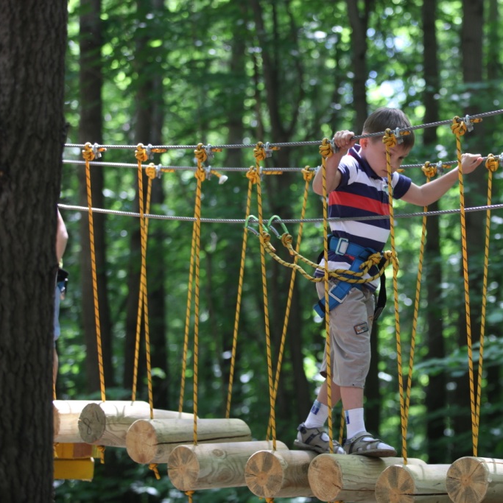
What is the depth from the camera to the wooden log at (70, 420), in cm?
689.8
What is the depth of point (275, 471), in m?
5.617
